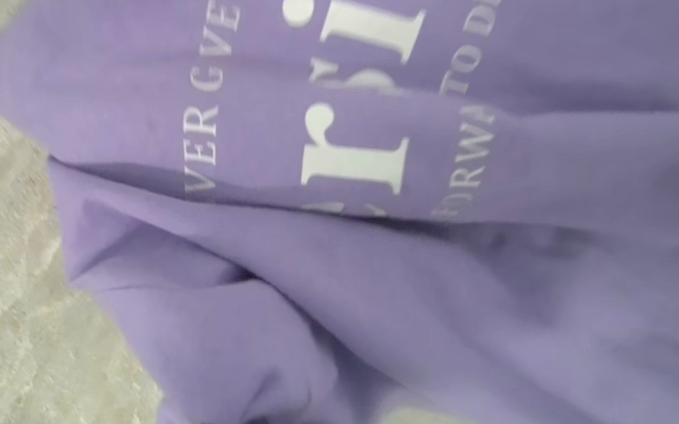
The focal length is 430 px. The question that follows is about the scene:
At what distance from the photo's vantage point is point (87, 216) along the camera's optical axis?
128 mm

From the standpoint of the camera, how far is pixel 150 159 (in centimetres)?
13.2

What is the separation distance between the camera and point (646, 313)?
17.3cm

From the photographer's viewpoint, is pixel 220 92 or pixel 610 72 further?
pixel 610 72

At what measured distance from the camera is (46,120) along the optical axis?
0.418 ft

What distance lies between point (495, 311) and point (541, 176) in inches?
1.79

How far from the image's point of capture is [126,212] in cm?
12.9

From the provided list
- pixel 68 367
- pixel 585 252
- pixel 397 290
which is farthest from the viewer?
pixel 68 367

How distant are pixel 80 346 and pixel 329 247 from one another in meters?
0.159

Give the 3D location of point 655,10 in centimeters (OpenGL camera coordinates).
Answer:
(9.3, 5.9, -15.4)

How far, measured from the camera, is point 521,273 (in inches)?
6.80

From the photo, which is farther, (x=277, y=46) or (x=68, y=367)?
(x=68, y=367)

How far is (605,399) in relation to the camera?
0.561 feet

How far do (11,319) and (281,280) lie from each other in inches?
7.39

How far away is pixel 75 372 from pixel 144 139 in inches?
5.85

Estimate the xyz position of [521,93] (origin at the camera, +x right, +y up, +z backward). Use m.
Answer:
(0.058, 0.038, -0.161)

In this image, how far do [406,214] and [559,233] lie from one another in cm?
6.0

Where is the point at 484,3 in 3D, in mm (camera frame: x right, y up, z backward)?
(44, 64, -149)

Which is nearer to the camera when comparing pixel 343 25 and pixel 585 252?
pixel 343 25

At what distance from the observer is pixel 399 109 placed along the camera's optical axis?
0.138 metres

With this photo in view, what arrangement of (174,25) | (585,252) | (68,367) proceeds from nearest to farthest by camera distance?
(174,25)
(585,252)
(68,367)

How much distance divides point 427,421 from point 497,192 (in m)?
0.101

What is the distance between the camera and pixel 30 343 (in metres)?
0.208
